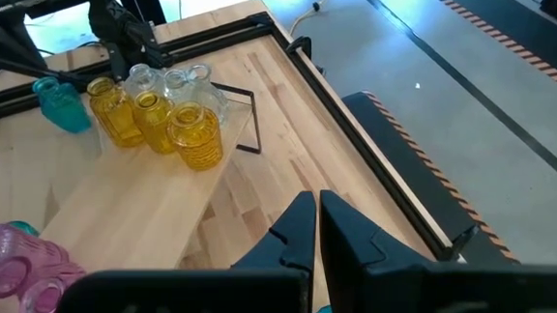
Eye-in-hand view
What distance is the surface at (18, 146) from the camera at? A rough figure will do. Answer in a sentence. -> From the viewpoint of this photo, the surface at (18, 146) is 0.70 meters away.
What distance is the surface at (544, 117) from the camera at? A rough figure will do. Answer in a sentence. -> From the viewpoint of this photo, the surface at (544, 117) is 1.75 meters away.
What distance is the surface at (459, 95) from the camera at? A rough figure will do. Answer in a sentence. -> From the viewpoint of this photo, the surface at (459, 95) is 1.87 meters away.
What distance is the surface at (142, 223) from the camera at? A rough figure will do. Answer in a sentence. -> From the viewpoint of this photo, the surface at (142, 223) is 0.44 meters away.
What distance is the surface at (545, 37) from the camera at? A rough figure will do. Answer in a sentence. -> From the viewpoint of this photo, the surface at (545, 37) is 2.12 meters away.
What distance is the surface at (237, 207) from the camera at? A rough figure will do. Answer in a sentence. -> From the viewpoint of this photo, the surface at (237, 207) is 0.61 meters away.
